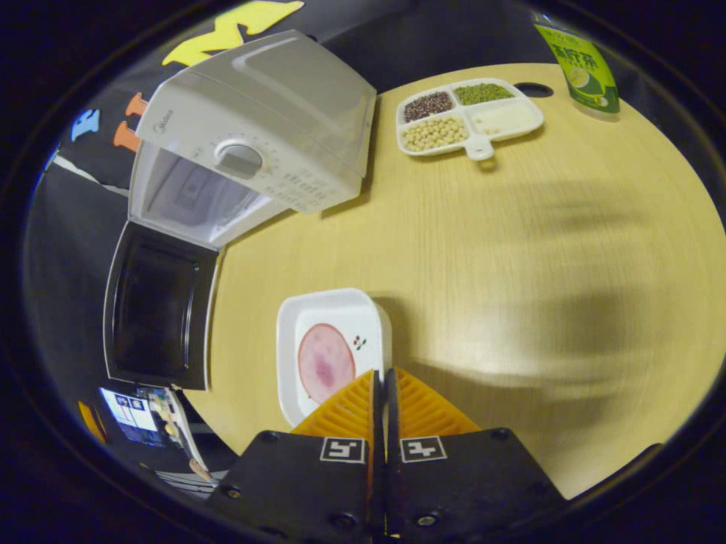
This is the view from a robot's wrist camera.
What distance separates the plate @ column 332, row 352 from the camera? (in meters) Approximately 0.196 meters.
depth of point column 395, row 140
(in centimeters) Roughly 27.8 centimeters.
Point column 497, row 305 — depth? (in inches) Somewhere near 6.0 inches.
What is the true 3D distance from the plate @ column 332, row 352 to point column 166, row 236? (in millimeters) Estimated: 464 millimeters.
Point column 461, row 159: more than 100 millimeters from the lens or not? Yep
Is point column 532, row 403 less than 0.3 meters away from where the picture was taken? Yep
